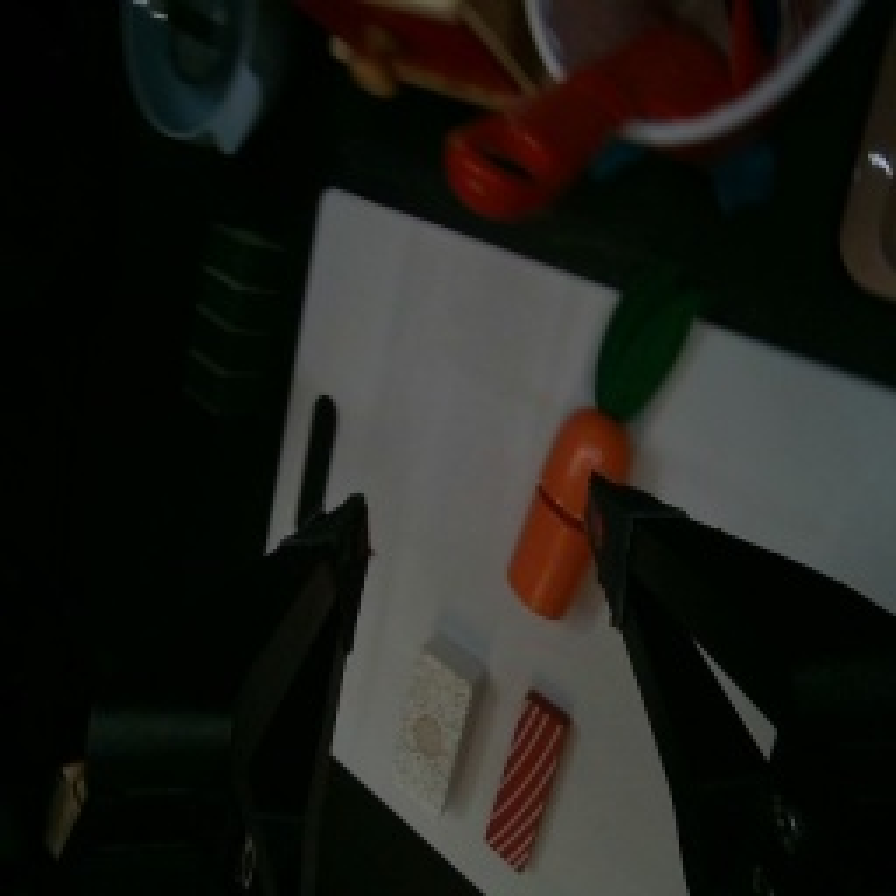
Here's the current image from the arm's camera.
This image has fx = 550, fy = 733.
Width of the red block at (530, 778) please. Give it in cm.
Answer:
About 2.6 centimetres
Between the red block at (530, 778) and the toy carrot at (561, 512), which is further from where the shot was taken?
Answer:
The red block
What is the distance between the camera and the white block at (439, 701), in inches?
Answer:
About 12.3 inches
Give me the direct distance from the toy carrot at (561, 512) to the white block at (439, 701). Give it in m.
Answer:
About 0.116 metres
